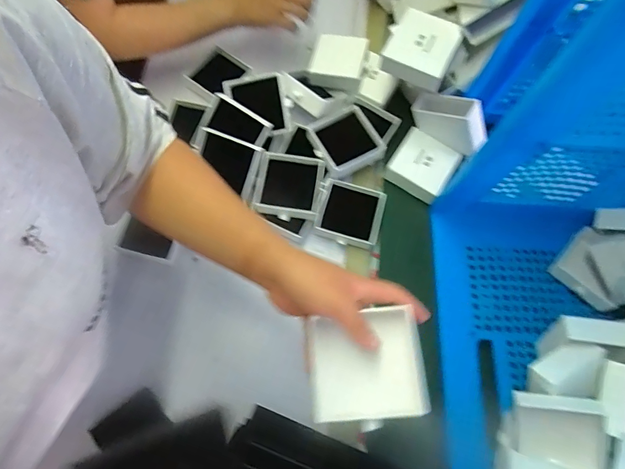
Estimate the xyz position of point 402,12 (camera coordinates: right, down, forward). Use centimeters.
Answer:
(14.1, -34.9, 62.5)

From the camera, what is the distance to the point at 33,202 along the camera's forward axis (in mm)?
251

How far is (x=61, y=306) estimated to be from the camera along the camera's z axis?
277 mm

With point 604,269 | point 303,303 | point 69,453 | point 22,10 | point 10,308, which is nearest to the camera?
point 22,10

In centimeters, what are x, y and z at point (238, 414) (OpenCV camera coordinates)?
(-9.9, 24.0, 53.5)

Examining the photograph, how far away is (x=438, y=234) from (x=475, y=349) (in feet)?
0.581

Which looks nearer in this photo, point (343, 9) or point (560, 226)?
point (560, 226)

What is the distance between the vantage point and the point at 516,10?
53.5 centimetres

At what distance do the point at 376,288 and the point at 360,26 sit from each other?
0.715 meters

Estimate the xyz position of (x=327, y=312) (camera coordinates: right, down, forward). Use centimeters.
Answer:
(1.3, 6.6, 34.1)

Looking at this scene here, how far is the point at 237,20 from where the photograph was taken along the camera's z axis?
0.633m

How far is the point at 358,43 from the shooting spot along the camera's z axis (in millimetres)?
677

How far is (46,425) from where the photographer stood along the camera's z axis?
0.294 m

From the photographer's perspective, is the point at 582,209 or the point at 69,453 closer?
the point at 69,453

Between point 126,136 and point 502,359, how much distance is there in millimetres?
556

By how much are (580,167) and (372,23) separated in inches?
20.84

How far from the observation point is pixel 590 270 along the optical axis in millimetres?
626

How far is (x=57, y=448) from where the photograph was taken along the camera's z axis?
1.588ft

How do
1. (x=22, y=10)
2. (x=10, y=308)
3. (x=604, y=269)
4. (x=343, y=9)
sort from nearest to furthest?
(x=22, y=10) < (x=10, y=308) < (x=604, y=269) < (x=343, y=9)

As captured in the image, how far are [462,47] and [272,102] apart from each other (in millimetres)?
302

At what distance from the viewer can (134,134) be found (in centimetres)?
33.1

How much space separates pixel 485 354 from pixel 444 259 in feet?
0.479

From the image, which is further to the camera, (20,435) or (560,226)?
(560,226)
